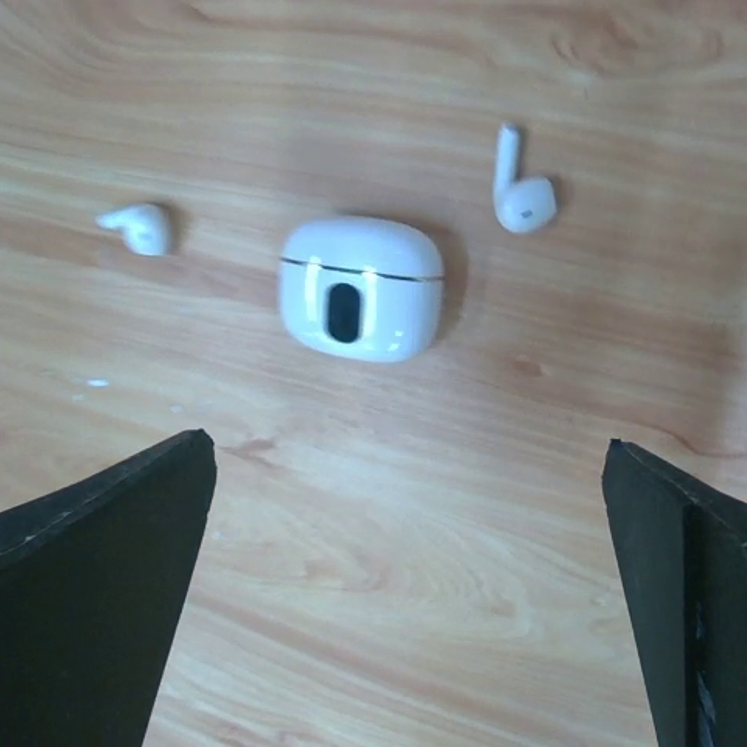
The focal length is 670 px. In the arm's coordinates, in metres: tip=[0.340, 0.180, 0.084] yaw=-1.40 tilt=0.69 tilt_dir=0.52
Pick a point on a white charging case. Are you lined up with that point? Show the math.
White charging case: pixel (363, 263)
Going straight down, the gripper lands at: (481, 370)
Gap right in the picture ≈ -0.032 m
Gap up in the picture ≈ 0.037 m
Picture right, in the arm's axes = (cos(yaw), sin(yaw)) = (cos(-1.40), sin(-1.40)) = (0.170, -0.985)
Picture up, in the arm's axes = (-sin(yaw), cos(yaw)) = (0.985, 0.170)
Move = gap right × picture right + gap up × picture up = -0.032 × (0.170, -0.985) + 0.037 × (0.985, 0.170) = (0.031, 0.038) m
New position = tip + move = (0.340, 0.180) + (0.031, 0.038) = (0.371, 0.218) m
Length of the move = √(0.031² + 0.038²) = 0.049 m
Lined up (within 0.02 m)? 0.049 ≥ 0.02, so no
